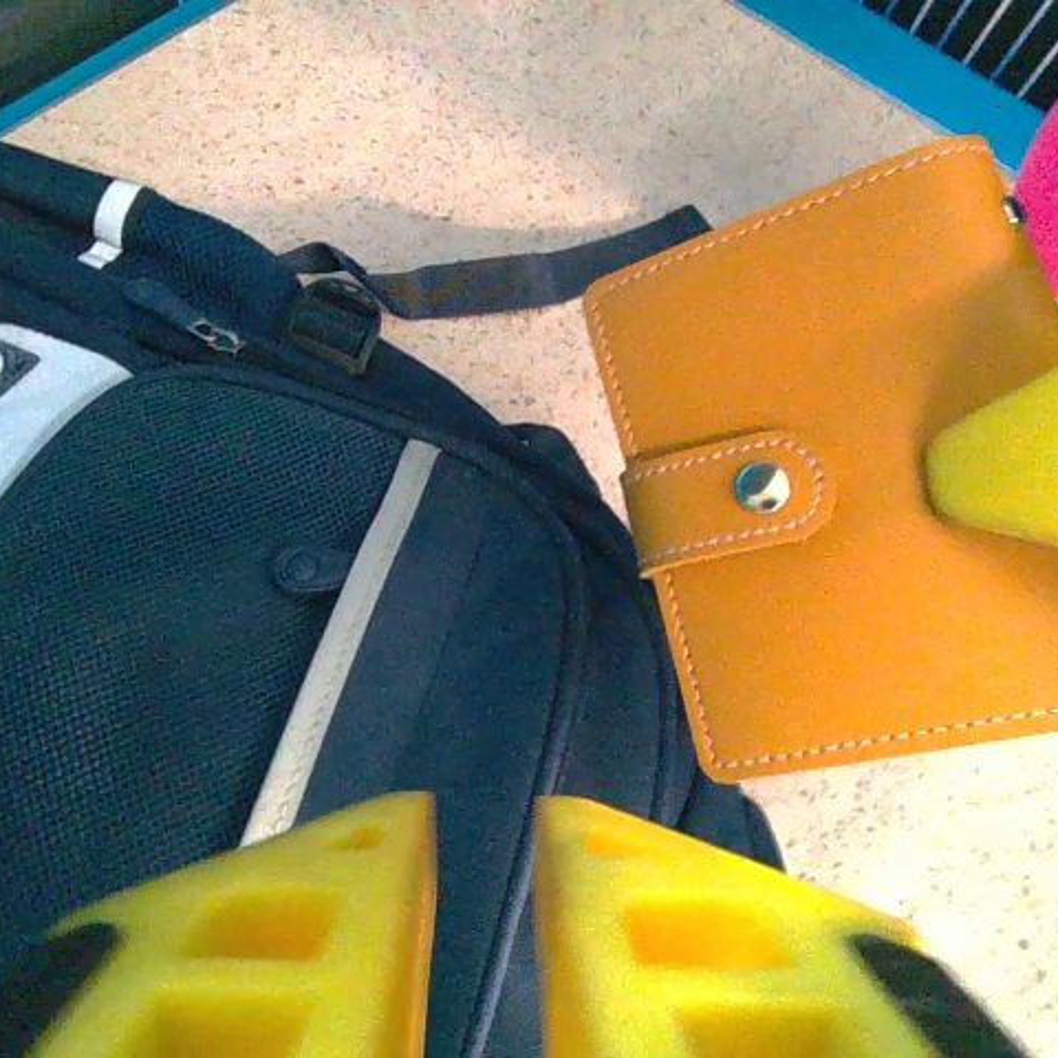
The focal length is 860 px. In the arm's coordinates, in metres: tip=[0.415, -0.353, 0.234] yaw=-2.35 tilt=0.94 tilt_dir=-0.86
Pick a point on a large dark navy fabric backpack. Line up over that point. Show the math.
Large dark navy fabric backpack: at (155, 571)
Where the gripper would land: (429, 899)
Offset right in the image ≈ -0.074 m
Offset up in the image ≈ 0.077 m
Image right, in the arm's axes = (cos(yaw), sin(yaw)) = (cos(-2.35), sin(-2.35)) = (-0.703, -0.711)
Image up, in the arm's axes = (-sin(yaw), cos(yaw)) = (0.711, -0.703)
Move = offset right × image right + offset up × image up = -0.074 × (-0.703, -0.711) + 0.077 × (0.711, -0.703) = (0.107, -0.002) m
Goal = tip + move = (0.415, -0.353) + (0.107, -0.002) = (0.522, -0.355) m
Length of the move = √(0.107² + (-0.002)²) = 0.107 m
Lined up to begin with (within 0.02 m)? 0.107 ≥ 0.02, so no
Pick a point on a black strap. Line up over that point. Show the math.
Black strap: at (523, 281)
Where the gripper would land: (429, 899)
Offset right in the image ≈ 0.039 m
Offset up in the image ≈ 0.266 m
Image right, in the arm's axes = (cos(yaw), sin(yaw)) = (cos(-2.35), sin(-2.35)) = (-0.703, -0.711)
Image up, in the arm's axes = (-sin(yaw), cos(yaw)) = (0.711, -0.703)
Move = offset right × image right + offset up × image up = 0.039 × (-0.703, -0.711) + 0.266 × (0.711, -0.703) = (0.162, -0.215) m
Goal = tip + move = (0.415, -0.353) + (0.162, -0.215) = (0.577, -0.568) m
Length of the move = √(0.162² + (-0.215)²) = 0.269 m
Lined up to begin with (within 0.02 m)? 0.269 ≥ 0.02, so no
